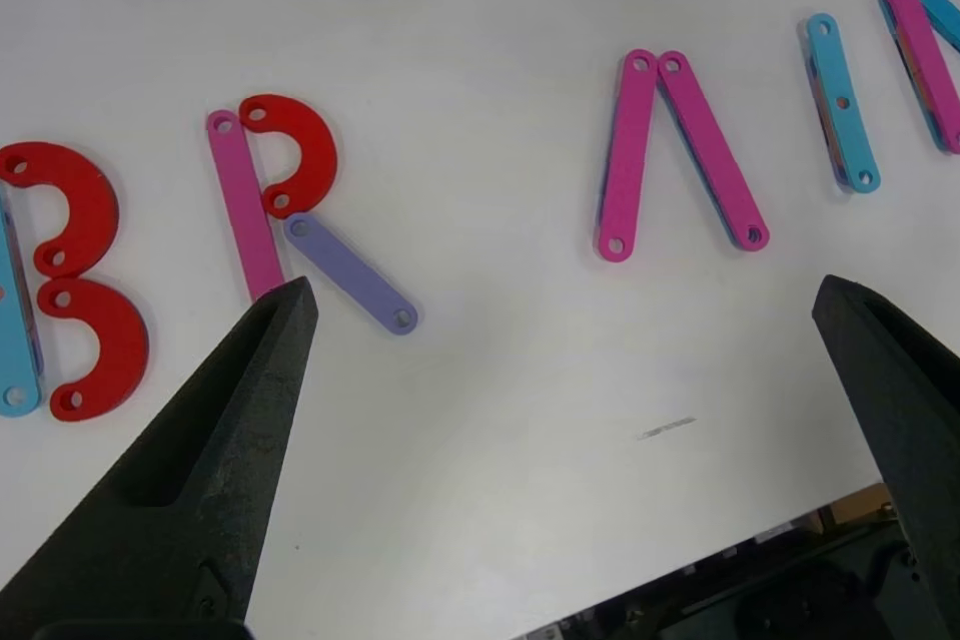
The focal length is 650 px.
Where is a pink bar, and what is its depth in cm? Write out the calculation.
Pixel: (700, 126)
Edges: (666, 52), (757, 250)
Size in pixels = sqrt((757 - 666)^2 + (250 - 52)^2) = 218 px
Real size ≈ 13.2 cm
Distance from the camera = focal length * real size / size in pixels = 650 * 13.2 / 218 = 39.4 cm
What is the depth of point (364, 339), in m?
0.344
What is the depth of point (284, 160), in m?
0.352
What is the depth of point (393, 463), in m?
0.336
